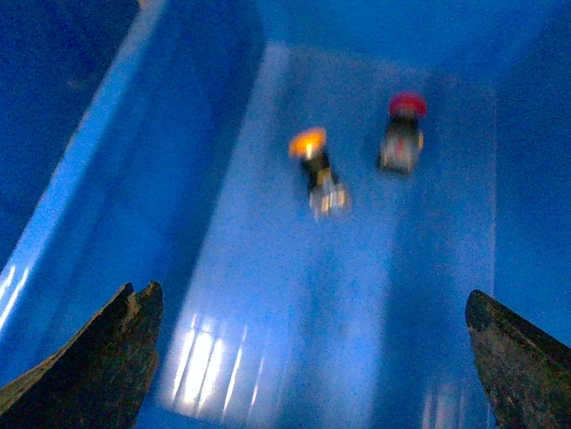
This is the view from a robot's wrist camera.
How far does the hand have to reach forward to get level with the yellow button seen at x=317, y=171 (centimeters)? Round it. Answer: 25 cm
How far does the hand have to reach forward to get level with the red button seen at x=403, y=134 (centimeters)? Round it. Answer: 28 cm
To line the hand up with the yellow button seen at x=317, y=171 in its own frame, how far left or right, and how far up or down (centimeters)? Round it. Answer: right: 2 cm and down: 6 cm
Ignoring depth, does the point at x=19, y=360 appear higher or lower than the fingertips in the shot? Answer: lower
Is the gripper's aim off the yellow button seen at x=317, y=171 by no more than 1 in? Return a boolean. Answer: false
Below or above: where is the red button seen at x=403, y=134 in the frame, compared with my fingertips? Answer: above
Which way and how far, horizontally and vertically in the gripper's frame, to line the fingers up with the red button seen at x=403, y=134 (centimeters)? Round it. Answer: right: 11 cm and down: 4 cm
